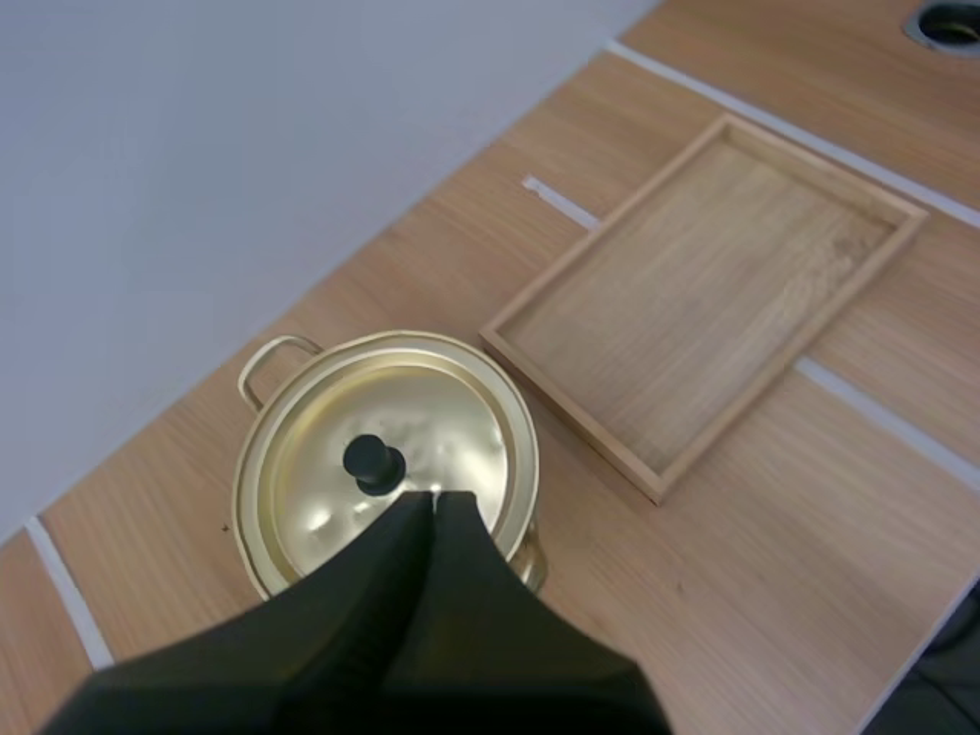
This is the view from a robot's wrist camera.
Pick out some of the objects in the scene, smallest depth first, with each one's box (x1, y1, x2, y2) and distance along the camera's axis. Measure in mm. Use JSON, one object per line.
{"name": "gold pot with lid", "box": [233, 331, 547, 597], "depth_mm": 332}
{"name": "wooden tray", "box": [481, 115, 928, 502], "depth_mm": 397}

